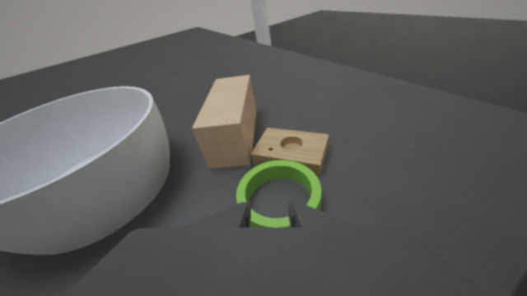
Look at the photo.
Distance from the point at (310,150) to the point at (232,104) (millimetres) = 127
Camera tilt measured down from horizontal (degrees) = 39
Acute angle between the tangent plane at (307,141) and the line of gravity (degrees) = 89
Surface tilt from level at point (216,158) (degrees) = 90
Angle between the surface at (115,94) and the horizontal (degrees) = 89
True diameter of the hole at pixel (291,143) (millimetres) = 32
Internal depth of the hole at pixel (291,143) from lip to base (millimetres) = 13
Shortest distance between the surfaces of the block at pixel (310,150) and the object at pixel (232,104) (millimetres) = 4
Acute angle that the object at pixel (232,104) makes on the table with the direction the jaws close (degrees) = 89
